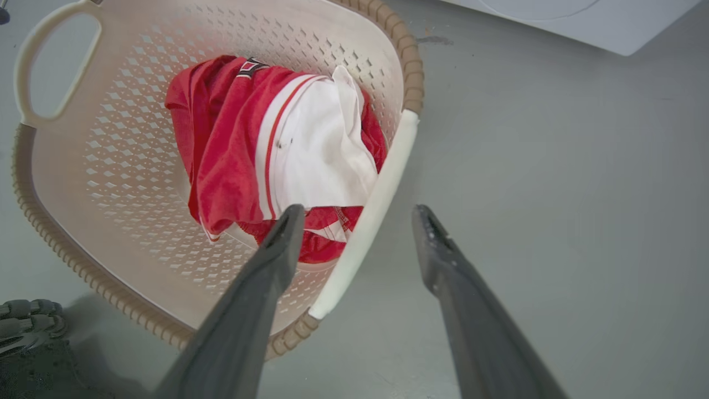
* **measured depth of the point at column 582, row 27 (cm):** 25.2
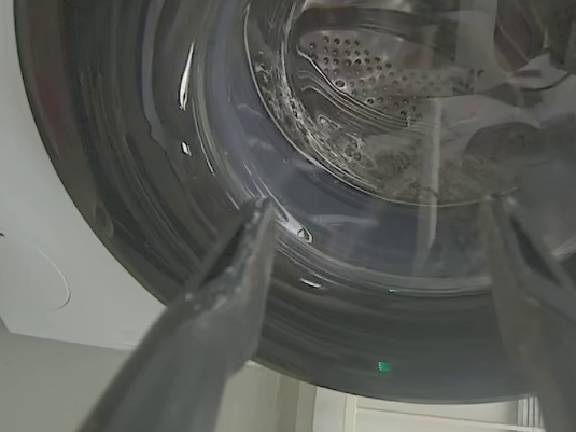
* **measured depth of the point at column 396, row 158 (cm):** 43.2
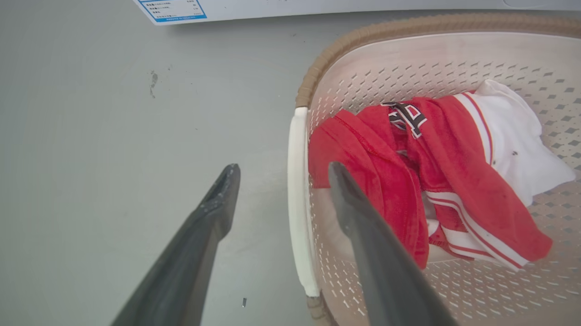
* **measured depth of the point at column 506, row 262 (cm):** 20.1
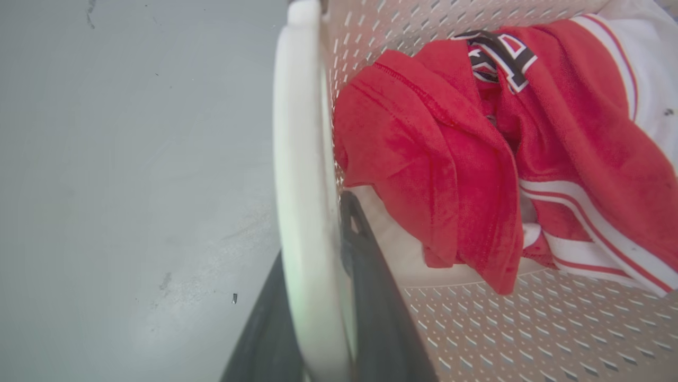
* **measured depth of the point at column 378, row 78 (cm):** 17.5
